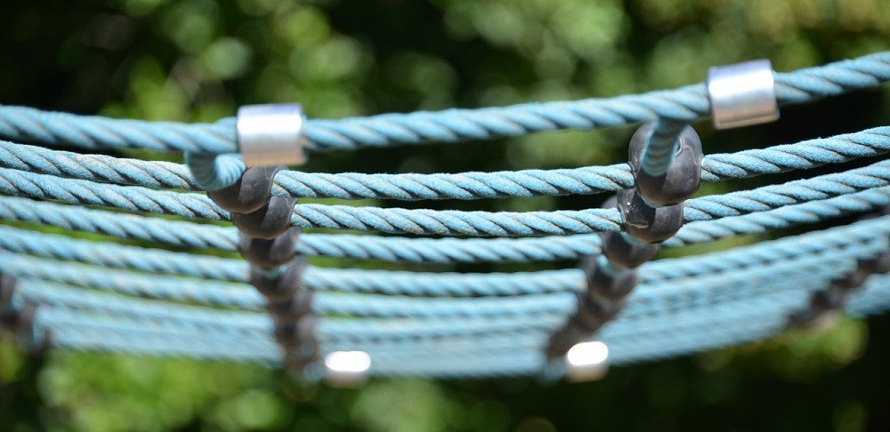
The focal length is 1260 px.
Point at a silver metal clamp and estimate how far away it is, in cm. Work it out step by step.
Location: (742, 94)
Endpoints: (710, 101), (774, 86)
Apparent size = √((774 − 710)² + (101 − 86)²) = 66 px
Real size ≈ 3.3 cm
Depth = focal length × real size ÷ apparent size = 1260 × 3.3 ÷ 66 = 63.0 cm
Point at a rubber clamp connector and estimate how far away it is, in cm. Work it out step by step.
Location: (675, 172)
Endpoints: (653, 122), (678, 203)
Apparent size = √((678 − 653)² + (203 − 122)²) = 85 px
Real size ≈ 4.7 cm
Depth = focal length × real size ÷ apparent size = 1260 × 4.7 ÷ 85 = 69.7 cm
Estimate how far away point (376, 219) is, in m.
0.772
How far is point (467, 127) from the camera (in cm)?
68.0
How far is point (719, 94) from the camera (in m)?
0.635
